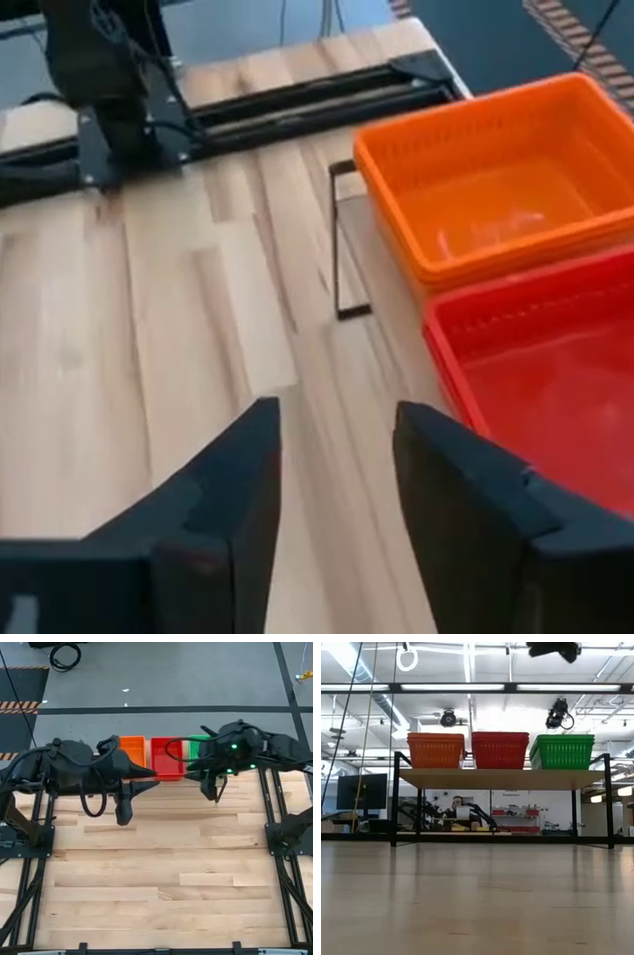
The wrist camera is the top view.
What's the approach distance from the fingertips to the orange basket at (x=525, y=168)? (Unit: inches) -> 12.9 inches.
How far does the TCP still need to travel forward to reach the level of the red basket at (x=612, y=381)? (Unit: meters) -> 0.193 meters.
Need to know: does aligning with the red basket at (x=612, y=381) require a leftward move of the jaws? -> No.
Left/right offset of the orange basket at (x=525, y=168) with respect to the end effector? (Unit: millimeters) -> Right 161 millimeters.
